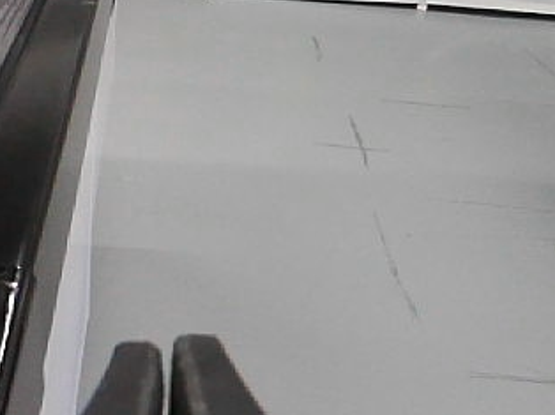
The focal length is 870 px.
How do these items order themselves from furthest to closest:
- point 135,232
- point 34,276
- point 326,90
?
1. point 326,90
2. point 135,232
3. point 34,276

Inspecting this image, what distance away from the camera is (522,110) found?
2.947 m

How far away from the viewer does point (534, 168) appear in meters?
2.546

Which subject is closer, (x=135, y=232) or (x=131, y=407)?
(x=131, y=407)

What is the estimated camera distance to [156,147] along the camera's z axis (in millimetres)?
2342

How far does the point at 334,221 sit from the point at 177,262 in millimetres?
443

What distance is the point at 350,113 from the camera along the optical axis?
2.731 meters

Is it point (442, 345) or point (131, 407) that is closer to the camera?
point (131, 407)

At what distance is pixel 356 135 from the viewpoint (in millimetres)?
2595

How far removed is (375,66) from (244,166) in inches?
40.40

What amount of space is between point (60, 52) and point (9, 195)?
0.207m

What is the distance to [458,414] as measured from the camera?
5.168ft

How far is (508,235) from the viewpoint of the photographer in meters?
2.177

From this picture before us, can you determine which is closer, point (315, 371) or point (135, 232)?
point (315, 371)

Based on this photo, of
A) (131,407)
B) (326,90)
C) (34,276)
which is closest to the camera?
(131,407)

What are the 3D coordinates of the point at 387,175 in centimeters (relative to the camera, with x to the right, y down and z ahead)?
(29.0, -8.6, 238.7)

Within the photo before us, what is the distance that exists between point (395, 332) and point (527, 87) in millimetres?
1666

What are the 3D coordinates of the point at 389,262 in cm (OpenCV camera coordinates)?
(24.4, 12.0, 199.0)

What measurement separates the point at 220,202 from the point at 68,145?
164.4cm

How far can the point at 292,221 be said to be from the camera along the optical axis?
2094 millimetres

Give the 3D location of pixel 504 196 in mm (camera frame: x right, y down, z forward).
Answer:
(580, -29, 2367)

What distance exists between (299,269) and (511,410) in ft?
1.696

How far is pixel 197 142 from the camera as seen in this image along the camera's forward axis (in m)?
2.412
